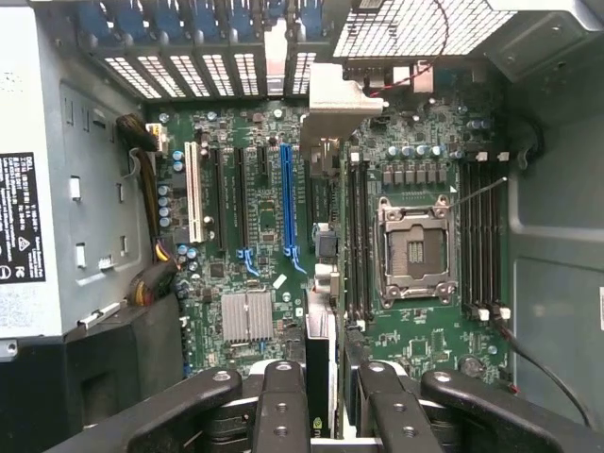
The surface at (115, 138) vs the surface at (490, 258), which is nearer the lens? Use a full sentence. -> Comparing the surface at (115, 138) and the surface at (490, 258), the smaller distance from the camera belongs to the surface at (115, 138).
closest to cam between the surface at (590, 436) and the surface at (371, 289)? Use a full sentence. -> Comparing how far the surface at (590, 436) and the surface at (371, 289) are from the camera, the nearer is the surface at (590, 436).
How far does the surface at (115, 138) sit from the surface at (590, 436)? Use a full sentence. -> The distance from the surface at (590, 436) to the surface at (115, 138) is 0.293 m.
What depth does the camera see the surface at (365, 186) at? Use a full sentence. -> Relative to the camera, the surface at (365, 186) sits at a depth of 0.333 m.
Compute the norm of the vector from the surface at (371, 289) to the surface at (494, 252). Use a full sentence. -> The distance separating the surface at (371, 289) and the surface at (494, 252) is roughly 0.120 m.
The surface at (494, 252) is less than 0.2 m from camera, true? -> No.
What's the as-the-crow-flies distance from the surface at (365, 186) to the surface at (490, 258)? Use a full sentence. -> The 3D distance between the surface at (365, 186) and the surface at (490, 258) comes to 0.138 m.
